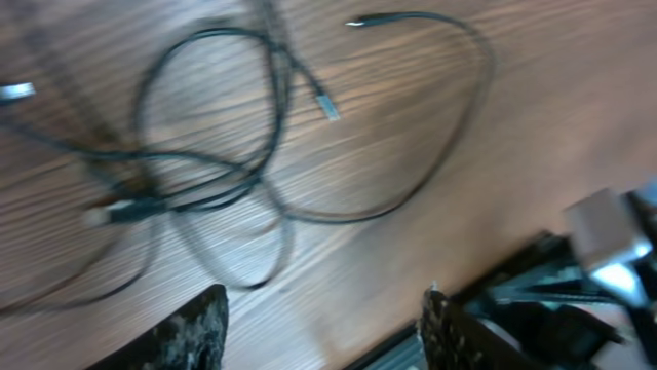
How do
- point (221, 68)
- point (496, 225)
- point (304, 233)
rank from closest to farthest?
point (221, 68)
point (304, 233)
point (496, 225)

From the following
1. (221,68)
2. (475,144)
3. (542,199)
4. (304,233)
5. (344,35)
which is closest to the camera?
(221,68)

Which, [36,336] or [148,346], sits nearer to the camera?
[148,346]

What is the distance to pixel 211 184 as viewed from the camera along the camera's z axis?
0.903 feet

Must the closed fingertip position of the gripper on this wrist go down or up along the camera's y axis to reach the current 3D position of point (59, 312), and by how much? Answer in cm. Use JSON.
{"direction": "down", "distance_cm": 6.5}

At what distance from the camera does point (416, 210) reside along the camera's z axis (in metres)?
0.40

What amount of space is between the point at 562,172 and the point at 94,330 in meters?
0.62

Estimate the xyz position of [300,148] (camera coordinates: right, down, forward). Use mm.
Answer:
(-26, -33, 300)

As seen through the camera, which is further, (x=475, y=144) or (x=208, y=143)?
(x=475, y=144)

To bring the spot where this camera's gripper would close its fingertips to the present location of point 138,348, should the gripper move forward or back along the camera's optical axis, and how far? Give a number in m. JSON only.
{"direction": "back", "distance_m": 0.036}

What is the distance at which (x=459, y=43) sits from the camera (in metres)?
0.34

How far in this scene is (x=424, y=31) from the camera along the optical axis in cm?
31.5

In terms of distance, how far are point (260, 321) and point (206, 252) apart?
10.6 centimetres

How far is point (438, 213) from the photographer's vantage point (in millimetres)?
416

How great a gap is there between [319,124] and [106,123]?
16.2 cm

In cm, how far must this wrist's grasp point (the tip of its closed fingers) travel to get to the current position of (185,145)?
20.4

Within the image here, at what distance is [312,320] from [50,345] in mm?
236

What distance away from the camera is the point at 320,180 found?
0.32m

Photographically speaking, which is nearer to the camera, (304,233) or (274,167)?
(274,167)

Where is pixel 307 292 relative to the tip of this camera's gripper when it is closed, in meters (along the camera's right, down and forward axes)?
(-0.023, 0.083, 0.269)

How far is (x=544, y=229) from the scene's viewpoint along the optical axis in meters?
0.55

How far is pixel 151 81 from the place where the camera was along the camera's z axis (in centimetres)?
23.0

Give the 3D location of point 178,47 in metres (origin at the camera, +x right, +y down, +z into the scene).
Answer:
(-0.105, -0.096, 0.230)

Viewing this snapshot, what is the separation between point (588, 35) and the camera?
1.396ft

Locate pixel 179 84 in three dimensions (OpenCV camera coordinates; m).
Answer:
(-0.108, -0.072, 0.239)

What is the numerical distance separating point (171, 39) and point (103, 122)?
7.4 cm

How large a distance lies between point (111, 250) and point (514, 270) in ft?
1.71
